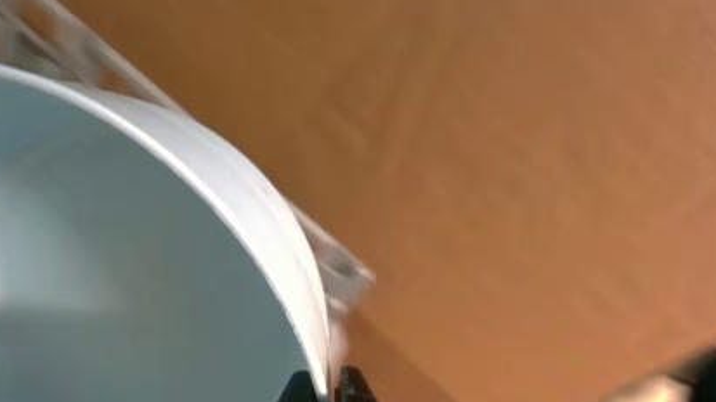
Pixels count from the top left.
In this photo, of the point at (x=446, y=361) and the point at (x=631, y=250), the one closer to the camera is the point at (x=631, y=250).
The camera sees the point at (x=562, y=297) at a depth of 54.2 centimetres.
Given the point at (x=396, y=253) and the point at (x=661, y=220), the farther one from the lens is the point at (x=396, y=253).
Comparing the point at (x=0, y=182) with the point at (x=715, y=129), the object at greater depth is the point at (x=715, y=129).
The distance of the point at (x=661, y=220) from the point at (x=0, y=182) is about 49.6 centimetres.
